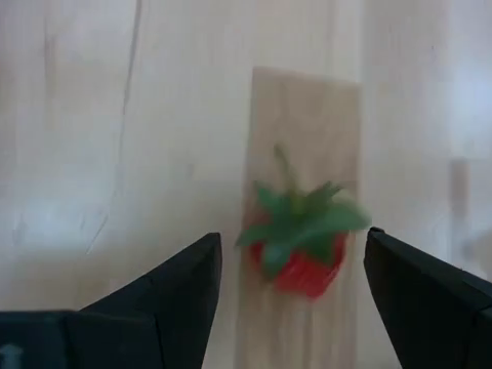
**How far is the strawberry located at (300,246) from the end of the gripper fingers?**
about 0.5 inches

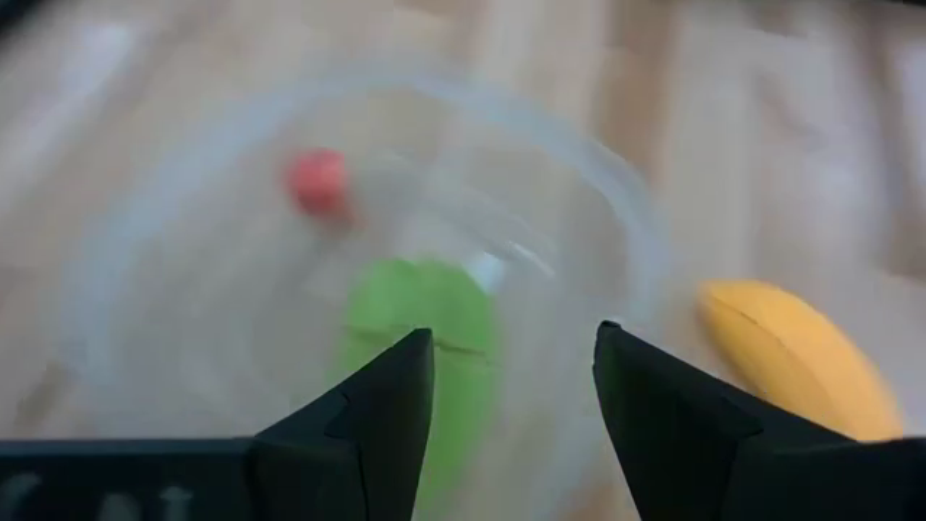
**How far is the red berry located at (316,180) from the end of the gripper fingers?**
about 4.8 inches

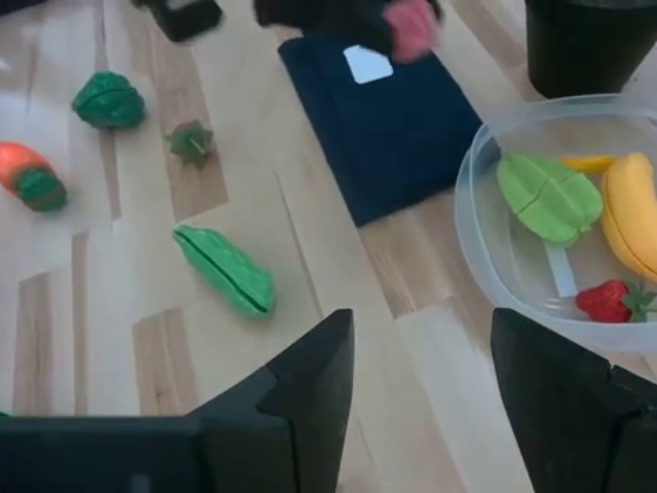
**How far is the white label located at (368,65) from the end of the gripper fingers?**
about 13.9 inches

